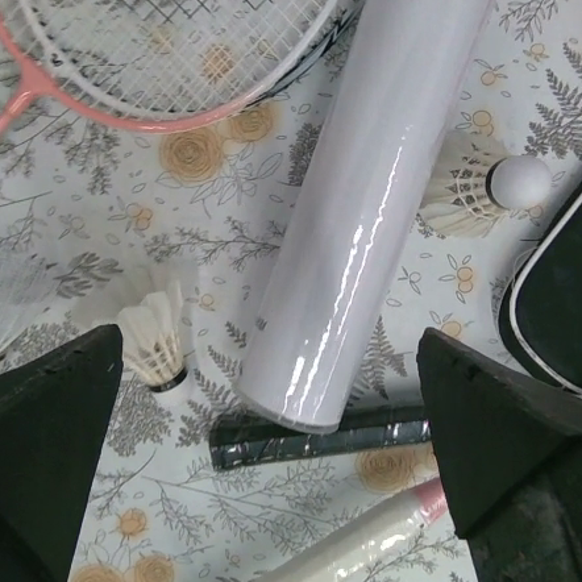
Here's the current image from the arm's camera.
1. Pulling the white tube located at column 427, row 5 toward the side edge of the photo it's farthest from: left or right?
Left
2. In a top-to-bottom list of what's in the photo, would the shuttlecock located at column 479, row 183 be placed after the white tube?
Yes
